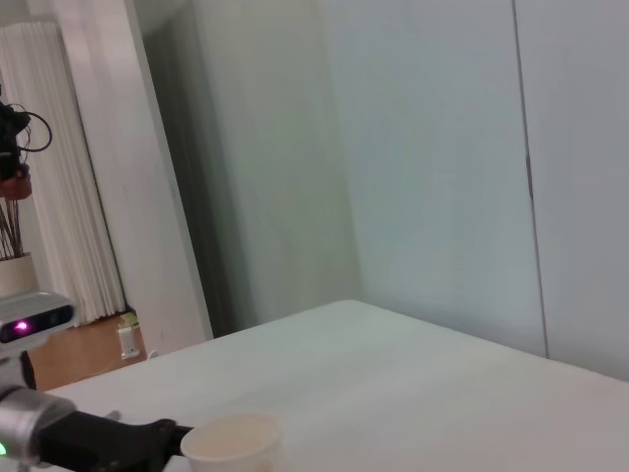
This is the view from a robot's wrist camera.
> Pixel 78,149 further away than pixel 210,54? Reply YES or NO.
YES.
> How far away from the viewer does pixel 393,196 sit?
~3.0ft.
> I'm trying to tell which is farther from the camera, pixel 601,175 or pixel 261,332.
Pixel 261,332.
